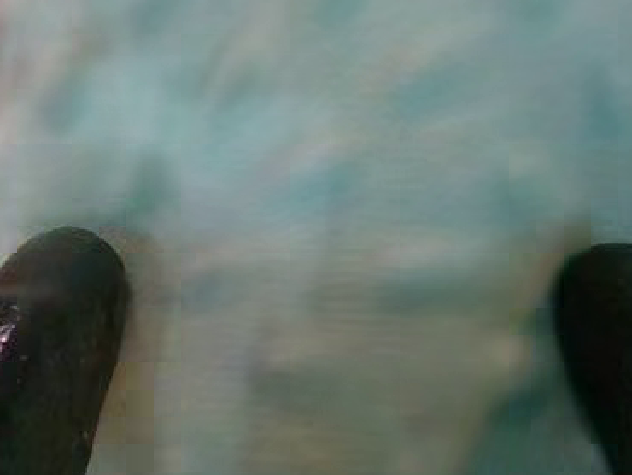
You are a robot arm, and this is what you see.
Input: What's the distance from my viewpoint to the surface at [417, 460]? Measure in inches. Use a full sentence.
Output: The range from the camera to the surface at [417, 460] is 3.7 inches.
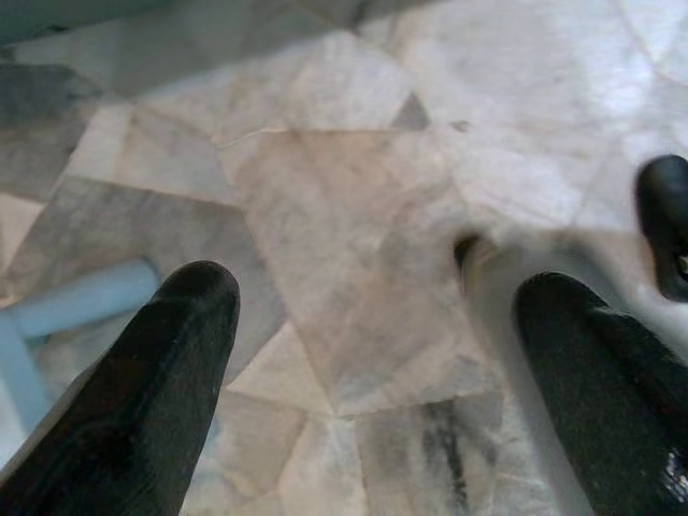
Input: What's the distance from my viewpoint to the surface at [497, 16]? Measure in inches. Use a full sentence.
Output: The range from the camera to the surface at [497, 16] is 23.2 inches.
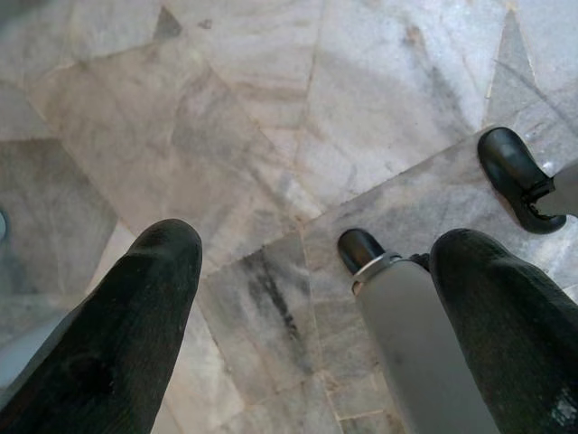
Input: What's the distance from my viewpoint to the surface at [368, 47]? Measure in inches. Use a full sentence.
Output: The range from the camera to the surface at [368, 47] is 24.2 inches.
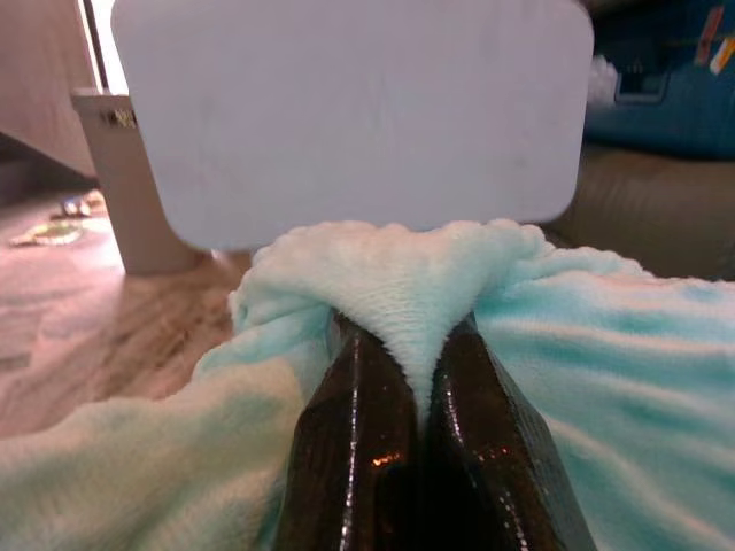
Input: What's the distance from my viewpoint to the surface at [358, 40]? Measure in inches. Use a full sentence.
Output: The range from the camera to the surface at [358, 40] is 13.0 inches.
